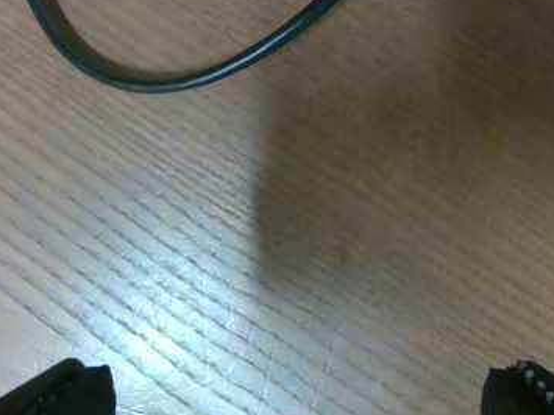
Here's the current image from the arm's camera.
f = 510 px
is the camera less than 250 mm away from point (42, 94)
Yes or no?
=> Yes
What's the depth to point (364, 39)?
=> 166 mm
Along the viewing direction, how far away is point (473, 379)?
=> 174 mm
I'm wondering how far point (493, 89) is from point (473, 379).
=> 100 mm
